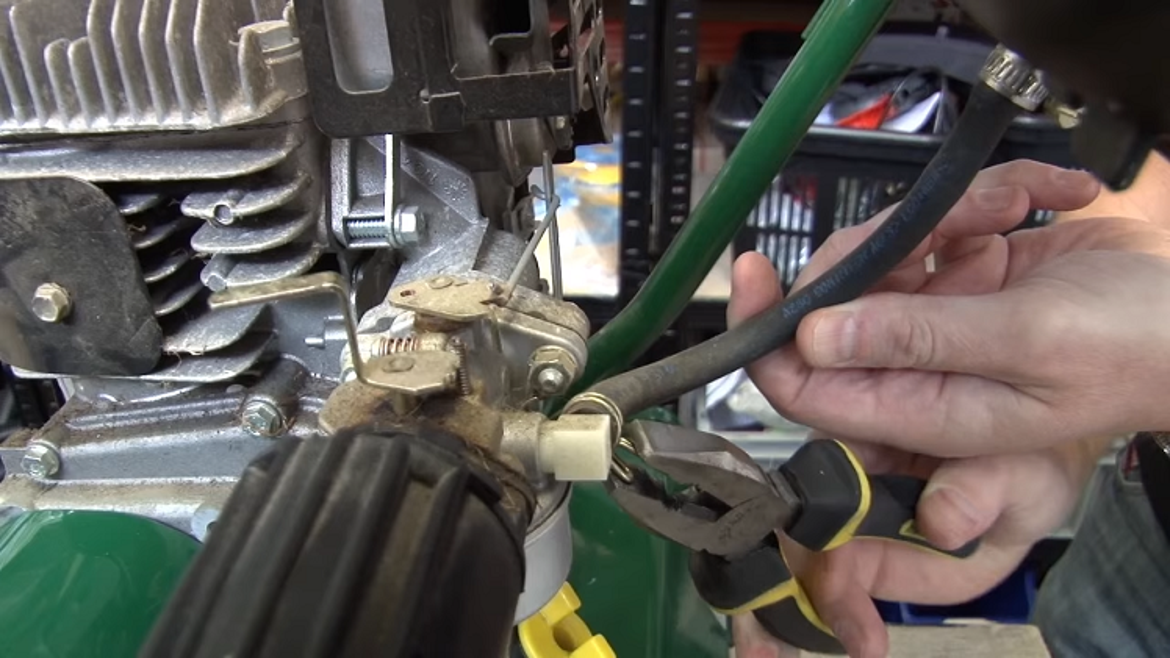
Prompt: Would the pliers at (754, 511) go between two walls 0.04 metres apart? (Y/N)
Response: N

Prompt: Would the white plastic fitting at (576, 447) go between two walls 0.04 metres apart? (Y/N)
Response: Y

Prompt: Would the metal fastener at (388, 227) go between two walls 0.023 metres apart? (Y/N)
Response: Y

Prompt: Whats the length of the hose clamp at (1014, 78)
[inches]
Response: 0.8 inches

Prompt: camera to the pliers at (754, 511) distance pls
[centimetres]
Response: 43.8 centimetres

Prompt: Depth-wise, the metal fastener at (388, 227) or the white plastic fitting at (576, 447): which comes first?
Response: The white plastic fitting

